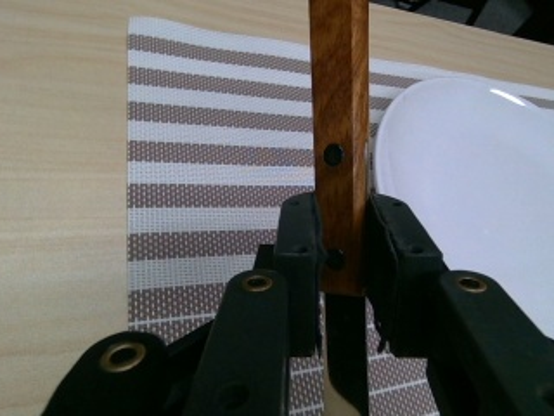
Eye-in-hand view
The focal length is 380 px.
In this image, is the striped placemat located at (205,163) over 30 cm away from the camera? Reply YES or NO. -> NO.
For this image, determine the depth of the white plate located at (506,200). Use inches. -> It's 8.4 in away.
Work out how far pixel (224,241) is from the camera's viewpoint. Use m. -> 0.160 m from the camera.
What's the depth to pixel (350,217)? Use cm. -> Pixel (350,217) sits about 9.1 cm away.
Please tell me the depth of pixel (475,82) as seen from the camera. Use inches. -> Pixel (475,82) sits about 9.5 in away.
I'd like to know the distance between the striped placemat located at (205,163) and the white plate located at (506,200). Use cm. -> approx 17.6 cm
